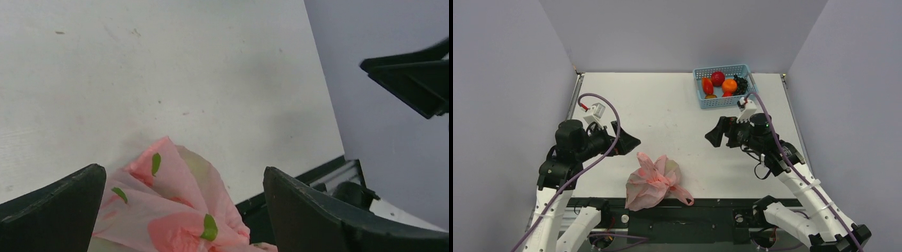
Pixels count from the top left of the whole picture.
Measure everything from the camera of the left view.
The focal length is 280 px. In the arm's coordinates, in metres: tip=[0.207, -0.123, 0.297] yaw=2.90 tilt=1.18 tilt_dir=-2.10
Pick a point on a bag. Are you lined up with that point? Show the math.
Bag: pixel (178, 226)
Where the gripper would land if it went straight down: (68, 185)
Gap right in the picture ≈ 0.069 m
Gap up in the picture ≈ -0.042 m
Picture right, in the arm's axes = (cos(yaw), sin(yaw)) = (cos(2.90), sin(2.90)) = (-0.971, 0.239)
Picture up, in the arm's axes = (-sin(yaw), cos(yaw)) = (-0.239, -0.971)
Move = gap right × picture right + gap up × picture up = 0.069 × (-0.971, 0.239) + (-0.042) × (-0.239, -0.971) = (-0.057, 0.057) m
Goal = tip + move = (0.207, -0.123) + (-0.057, 0.057) = (0.150, -0.066) m
Distance to move = √((-0.057)² + 0.057²) = 0.081 m
Lined up (within 0.02 m)? 0.081 ≥ 0.02, so no
